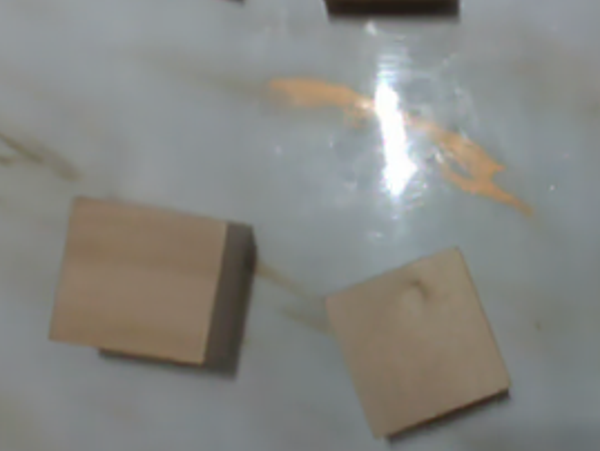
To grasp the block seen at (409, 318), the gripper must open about 0.047m.
